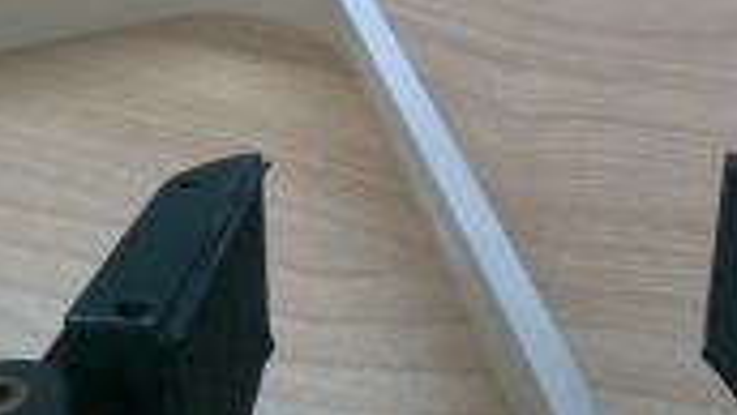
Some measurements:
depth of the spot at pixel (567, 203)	0.185 m
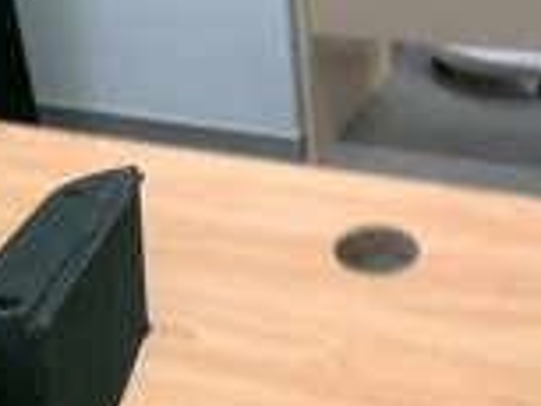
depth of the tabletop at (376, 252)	0.442 m
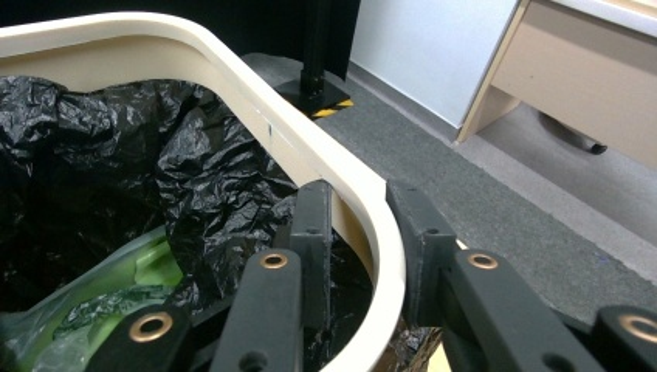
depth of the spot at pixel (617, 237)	1.305 m
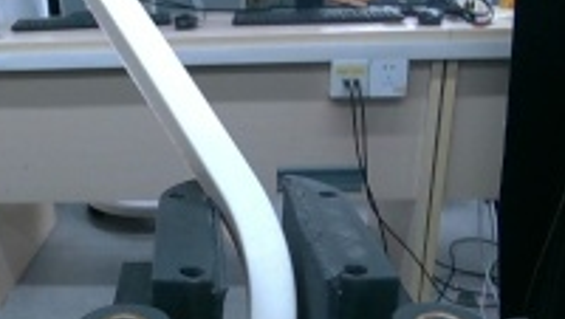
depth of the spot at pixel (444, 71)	1.441 m
